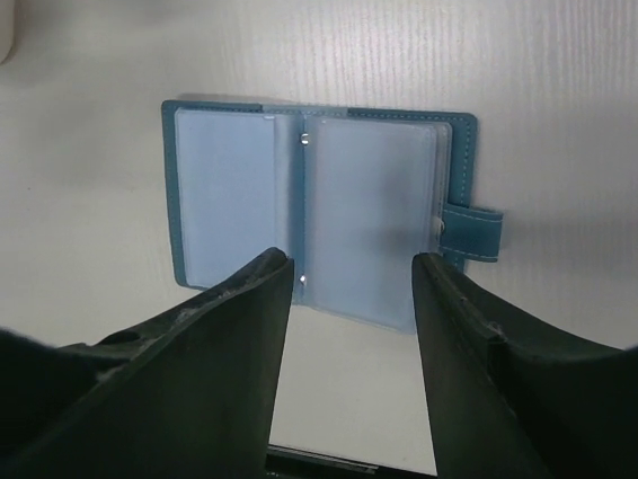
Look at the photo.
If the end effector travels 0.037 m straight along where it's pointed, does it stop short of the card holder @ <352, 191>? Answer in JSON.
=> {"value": true}
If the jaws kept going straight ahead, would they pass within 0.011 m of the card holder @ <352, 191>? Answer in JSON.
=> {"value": false}
